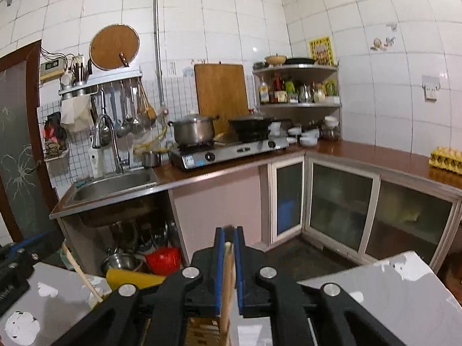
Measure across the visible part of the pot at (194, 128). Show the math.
Physical span ≈ 17.4 cm
Opposite edges: (192, 114), (197, 144)
Span in pixels = sqrt((197 - 192)^2 + (144 - 114)^2) = 30 px
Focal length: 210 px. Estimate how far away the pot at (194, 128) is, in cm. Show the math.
Distance = focal length * physical span / span in pixels = 210 * 17.4 / 30 = 121.8 cm
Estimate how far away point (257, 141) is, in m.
1.233
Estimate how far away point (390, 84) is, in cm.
105.1
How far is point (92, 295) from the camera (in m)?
0.296
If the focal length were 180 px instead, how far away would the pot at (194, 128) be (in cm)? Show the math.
Distance = focal length * physical span / span in pixels = 180 * 17.4 / 30 = 104.4 cm
